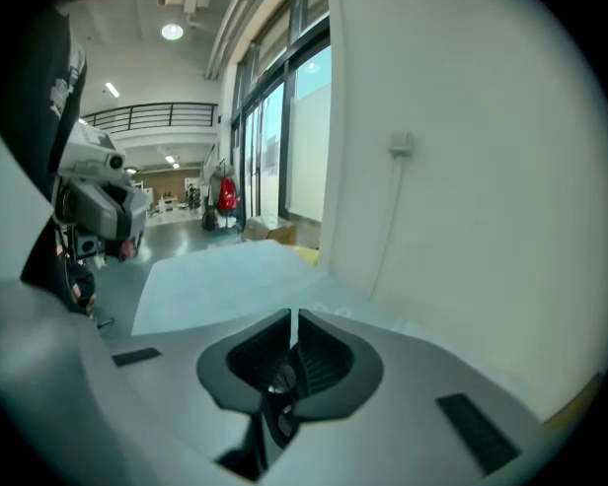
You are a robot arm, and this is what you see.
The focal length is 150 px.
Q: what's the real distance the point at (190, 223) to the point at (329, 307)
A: About 4758 millimetres apart.
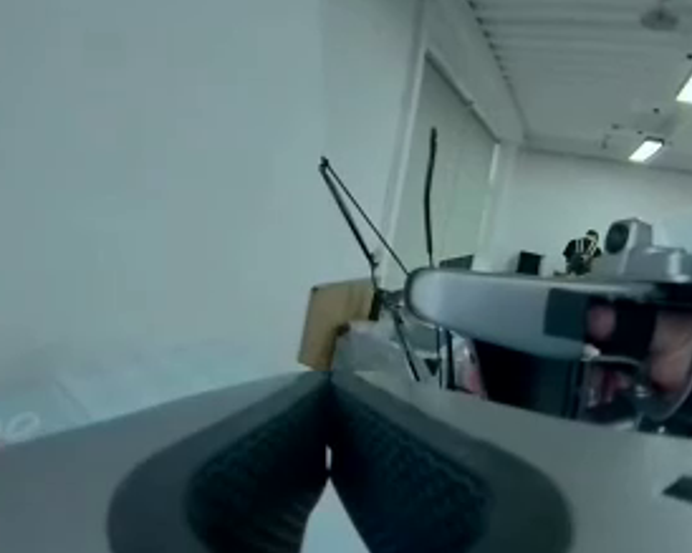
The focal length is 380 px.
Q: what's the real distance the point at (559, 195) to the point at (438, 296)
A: About 5358 millimetres apart.
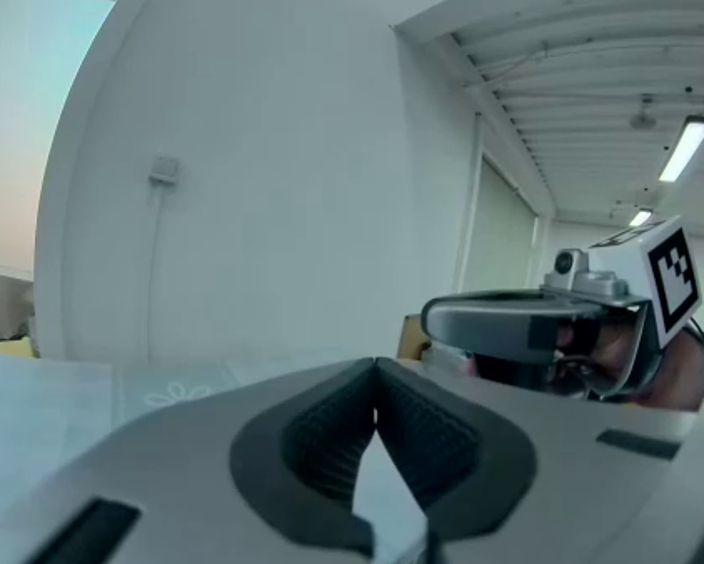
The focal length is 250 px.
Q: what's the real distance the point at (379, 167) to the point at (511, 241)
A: About 2789 millimetres apart.
